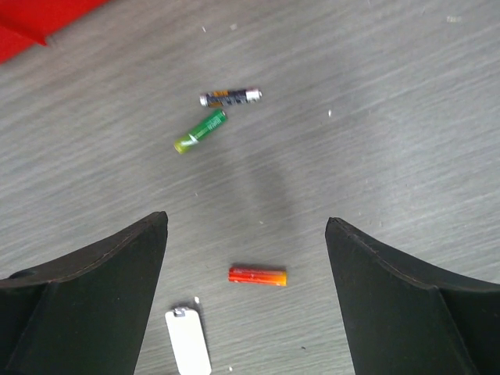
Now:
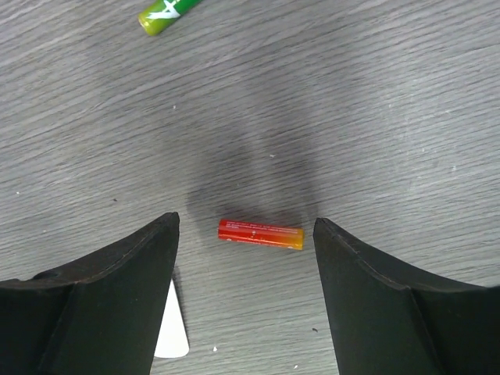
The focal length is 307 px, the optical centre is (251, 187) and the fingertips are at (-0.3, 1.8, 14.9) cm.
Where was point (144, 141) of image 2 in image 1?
[176, 217]
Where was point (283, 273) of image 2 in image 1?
[276, 304]
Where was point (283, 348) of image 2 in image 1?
[281, 364]
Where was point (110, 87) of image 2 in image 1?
[155, 184]
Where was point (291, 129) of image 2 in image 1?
[275, 204]
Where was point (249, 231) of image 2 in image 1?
[249, 274]
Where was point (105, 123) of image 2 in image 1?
[151, 207]
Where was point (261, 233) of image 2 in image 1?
[257, 276]
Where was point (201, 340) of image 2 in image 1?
[220, 361]
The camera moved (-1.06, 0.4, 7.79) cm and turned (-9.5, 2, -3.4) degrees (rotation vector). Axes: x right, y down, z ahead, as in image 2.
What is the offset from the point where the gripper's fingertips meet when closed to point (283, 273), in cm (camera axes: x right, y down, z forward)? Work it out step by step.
Match in image 1: (276, 304)
Lens distortion: small
With the camera's turn undone = (276, 304) rotated by (9.5, -2, 3.4) degrees = (259, 249)
Disparity in x = 259 − 283 = -24 px
Pixels from centre = 259 − 251 = 8 px
Depth = (focal length × move right − pixels from centre × move ahead) / disparity = (307 × (-1.06) − 8 × 7.79) / (-24) = (-325.42 − 62.32) / (-24) = -387.74 / (-24) = 16.2 cm
Right of the camera = (x − centre x) × depth / focal length = (283 − 251) × 16.2 / 307 = 1.7 cm
Down from the camera = (y − centre y) × depth / focal length = (273 − 187) × 16.2 / 307 = 4.5 cm
From the fingertips = (right, down, depth) − fingertips = (1.7, 4.5, 16.2) − (-0.3, 1.8, 14.9) = (2.0, 2.7, 1.3) cm
Is that point where the fingertips would close? no
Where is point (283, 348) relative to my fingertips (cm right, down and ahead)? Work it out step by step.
Match in image 1: (281, 364)
Lens distortion: small
With the camera's turn undone = (281, 364) rotated by (9.5, -2, 3.4) degrees = (260, 302)
Disparity in y = 302 − 348 = -46 px
Pixels from centre = 302 − 187 = 115 px
Depth = (focal length × move down − pixels from centre × move ahead) / disparity = (307 × 0.4 − 115 × 7.79) / (-46) = (122.8 − 895.85) / (-46) = -773.05 / (-46) = 16.8 cm
Right of the camera = (x − centre x) × depth / focal length = (283 − 251) × 16.8 / 307 = 1.8 cm
Down from the camera = (y − centre y) × depth / focal length = (348 − 187) × 16.8 / 307 = 8.8 cm
From the fingertips = (right, down, depth) − fingertips = (1.8, 8.8, 16.8) − (-0.3, 1.8, 14.9) = (2.1, 7.0, 1.9) cm
Is that point where the fingertips would close? no
